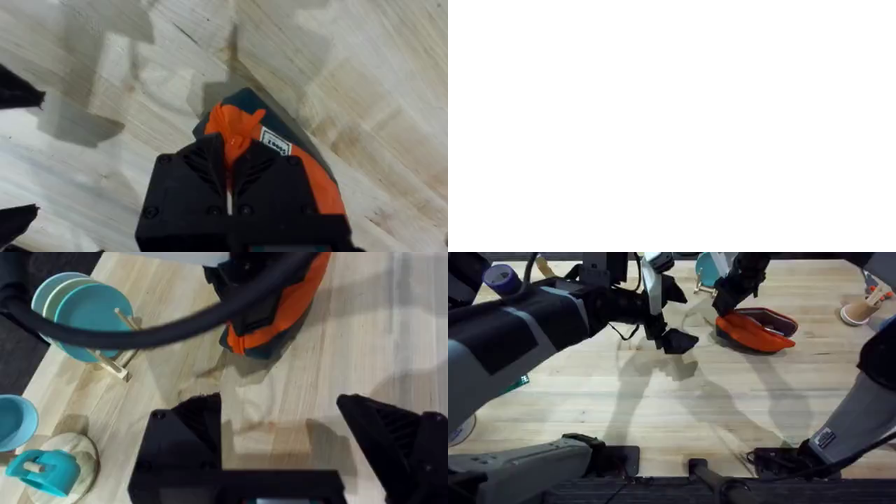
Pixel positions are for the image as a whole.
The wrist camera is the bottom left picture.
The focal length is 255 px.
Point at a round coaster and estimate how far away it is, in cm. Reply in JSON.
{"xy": [86, 460], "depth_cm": 34.7}
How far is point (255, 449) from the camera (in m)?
0.332
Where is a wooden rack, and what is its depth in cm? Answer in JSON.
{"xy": [110, 365], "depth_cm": 36.7}
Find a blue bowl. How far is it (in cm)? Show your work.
Pixel: (14, 420)
Edge pixels: (19, 396), (19, 446)
Apparent span = 446 - 396 = 50 px
True span ≈ 5.1 cm
Depth = focal length · true span / apparent span = 255 · 5.1 / 50 = 26.0 cm
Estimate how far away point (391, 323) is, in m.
0.373
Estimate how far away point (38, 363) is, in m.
1.522
